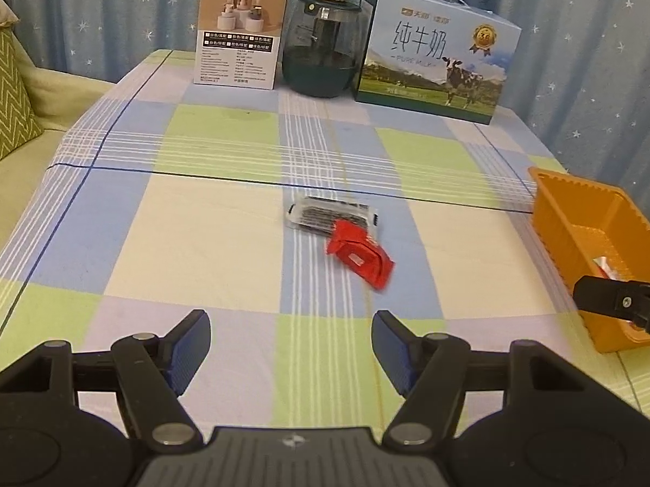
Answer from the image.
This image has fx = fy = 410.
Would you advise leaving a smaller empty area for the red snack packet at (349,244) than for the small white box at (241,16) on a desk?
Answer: yes
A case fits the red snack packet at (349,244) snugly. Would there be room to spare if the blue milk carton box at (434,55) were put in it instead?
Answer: no
